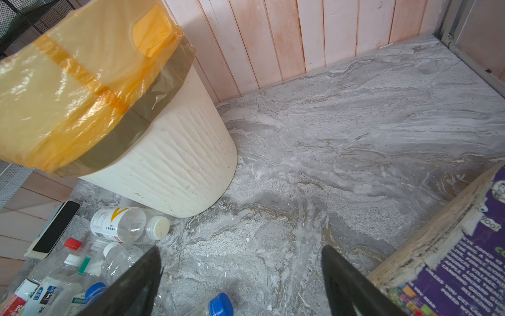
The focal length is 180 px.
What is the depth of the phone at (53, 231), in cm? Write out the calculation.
Real size ≈ 5.2 cm
Edge pixels: (45, 225), (60, 236)
Apparent size = √((60 - 45)² + (236 - 225)²) = 19 px
Depth = focal length · real size / apparent size = 180 · 5.2 / 19 = 49.3 cm
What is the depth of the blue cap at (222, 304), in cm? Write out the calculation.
Real size ≈ 2.9 cm
Edge pixels: (209, 304), (231, 304)
Apparent size = 231 - 209 = 22 px
Depth = focal length · real size / apparent size = 180 · 2.9 / 22 = 23.7 cm
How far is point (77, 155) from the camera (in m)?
0.18
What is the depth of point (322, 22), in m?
0.41
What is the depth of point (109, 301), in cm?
6.1
